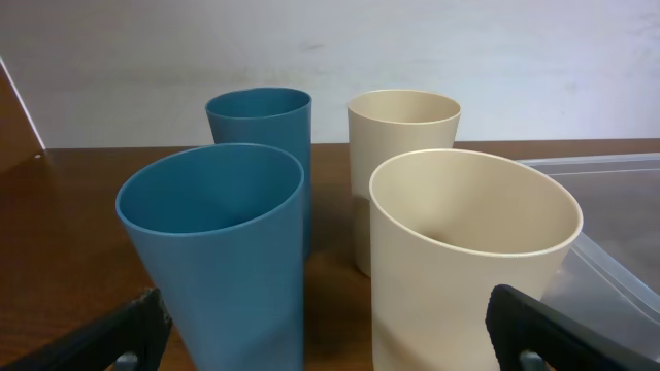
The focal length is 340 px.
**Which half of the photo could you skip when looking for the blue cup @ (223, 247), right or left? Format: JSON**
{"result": "right"}

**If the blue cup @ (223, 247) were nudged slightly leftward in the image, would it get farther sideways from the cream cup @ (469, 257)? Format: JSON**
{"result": "yes"}

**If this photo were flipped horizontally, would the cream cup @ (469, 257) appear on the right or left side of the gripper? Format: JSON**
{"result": "left"}

